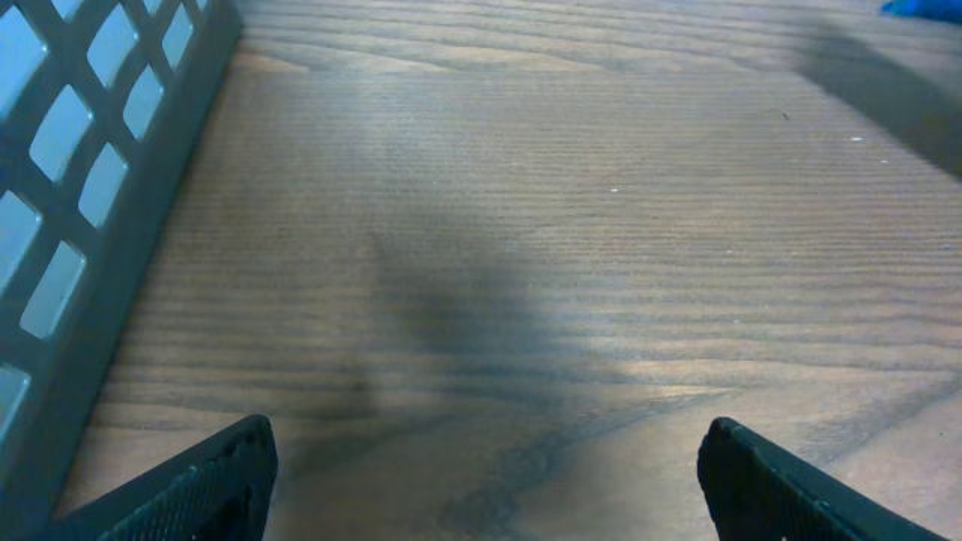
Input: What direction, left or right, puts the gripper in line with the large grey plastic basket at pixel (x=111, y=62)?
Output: Left
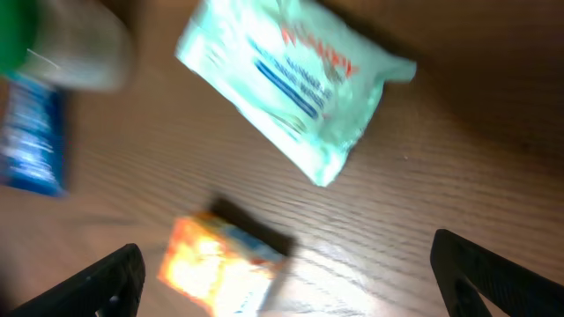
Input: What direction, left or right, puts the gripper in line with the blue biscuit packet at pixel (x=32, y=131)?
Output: Left
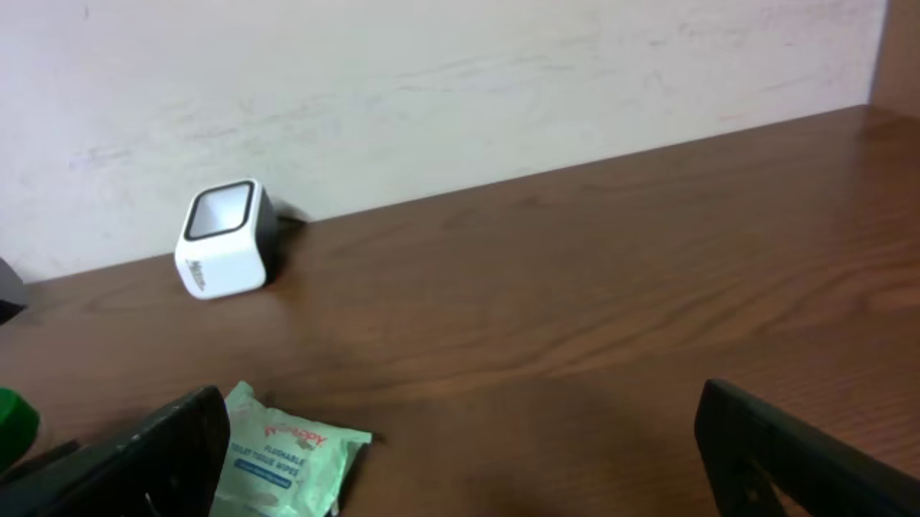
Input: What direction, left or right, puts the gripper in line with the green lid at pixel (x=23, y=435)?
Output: Left
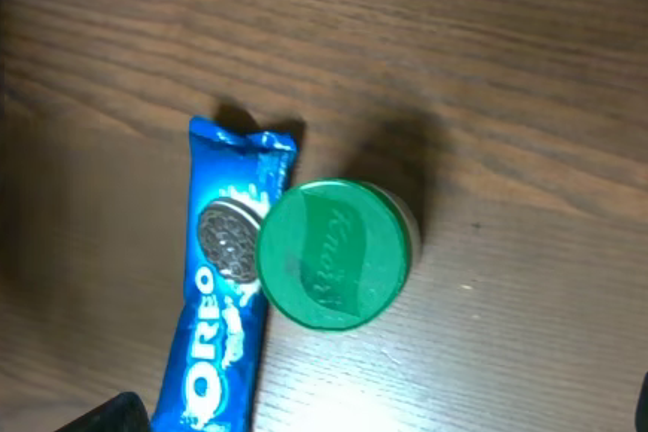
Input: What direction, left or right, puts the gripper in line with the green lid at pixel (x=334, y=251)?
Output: Left
